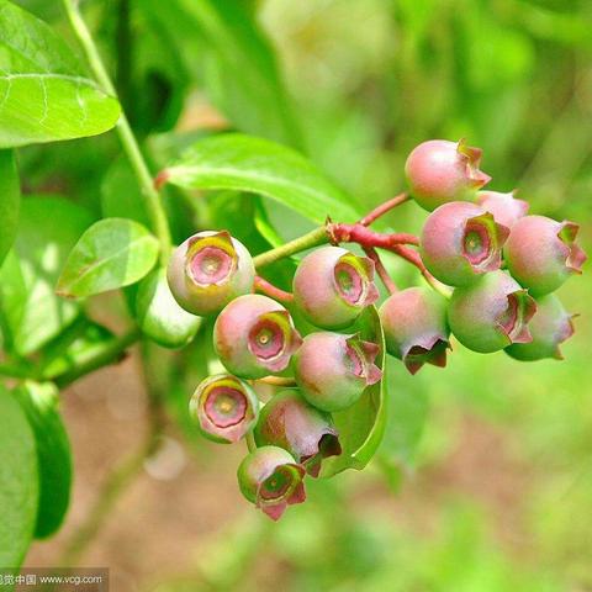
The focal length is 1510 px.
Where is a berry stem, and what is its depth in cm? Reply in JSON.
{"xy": [366, 236], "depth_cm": 18.9}
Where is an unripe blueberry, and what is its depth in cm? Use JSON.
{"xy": [254, 337], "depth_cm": 17.7}
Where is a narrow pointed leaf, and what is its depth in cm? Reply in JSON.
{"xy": [260, 175], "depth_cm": 22.4}
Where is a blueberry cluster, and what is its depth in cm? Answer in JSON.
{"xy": [345, 296], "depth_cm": 18.0}
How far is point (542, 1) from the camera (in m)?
0.292
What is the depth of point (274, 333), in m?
0.178
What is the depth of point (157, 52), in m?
0.294
